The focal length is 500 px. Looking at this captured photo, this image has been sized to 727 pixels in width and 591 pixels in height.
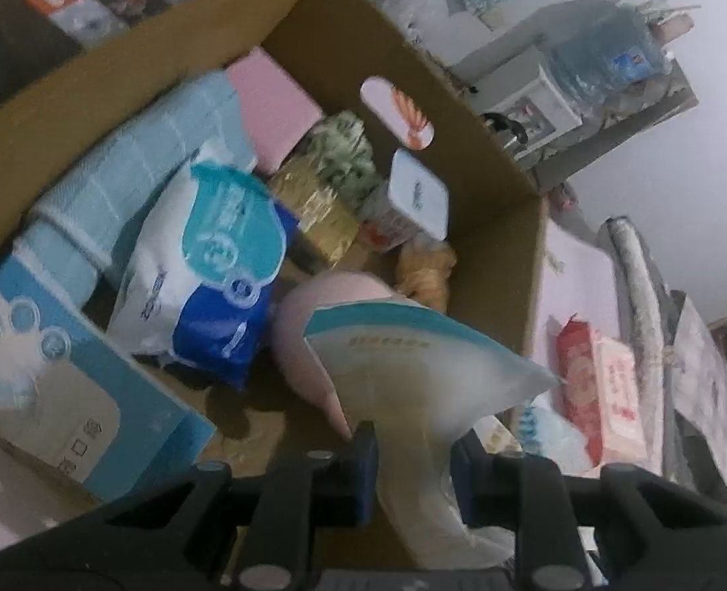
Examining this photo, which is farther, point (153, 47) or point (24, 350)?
point (153, 47)

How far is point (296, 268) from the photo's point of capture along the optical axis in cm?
34.0

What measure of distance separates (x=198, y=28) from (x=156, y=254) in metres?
0.128

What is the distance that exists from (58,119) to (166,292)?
9.9cm

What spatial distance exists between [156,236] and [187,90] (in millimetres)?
94

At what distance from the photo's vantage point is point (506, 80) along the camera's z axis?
5.374 ft

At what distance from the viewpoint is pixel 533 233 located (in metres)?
0.384

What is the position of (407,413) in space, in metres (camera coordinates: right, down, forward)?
(0.011, 0.030, 0.125)

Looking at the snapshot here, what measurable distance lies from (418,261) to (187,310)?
0.675 feet

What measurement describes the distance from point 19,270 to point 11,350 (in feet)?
0.110

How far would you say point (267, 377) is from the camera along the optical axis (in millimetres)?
304

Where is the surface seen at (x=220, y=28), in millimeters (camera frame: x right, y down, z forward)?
(-92, -166, 270)

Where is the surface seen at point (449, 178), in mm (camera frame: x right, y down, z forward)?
(75, -106, 435)

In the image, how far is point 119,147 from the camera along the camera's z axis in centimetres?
22.8

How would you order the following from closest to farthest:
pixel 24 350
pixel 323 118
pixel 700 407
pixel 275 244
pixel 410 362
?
1. pixel 410 362
2. pixel 24 350
3. pixel 275 244
4. pixel 323 118
5. pixel 700 407

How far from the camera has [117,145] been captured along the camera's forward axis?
0.227 m

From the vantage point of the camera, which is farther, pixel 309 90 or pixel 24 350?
pixel 309 90

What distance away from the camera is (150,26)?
19.2cm

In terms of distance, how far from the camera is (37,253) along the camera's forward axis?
0.195 m

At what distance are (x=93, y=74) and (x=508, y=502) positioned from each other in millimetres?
214

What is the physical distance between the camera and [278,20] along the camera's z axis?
36.6 centimetres

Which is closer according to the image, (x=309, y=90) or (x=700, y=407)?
(x=309, y=90)

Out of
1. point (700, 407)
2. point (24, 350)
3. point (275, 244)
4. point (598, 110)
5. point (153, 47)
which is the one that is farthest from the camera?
point (598, 110)
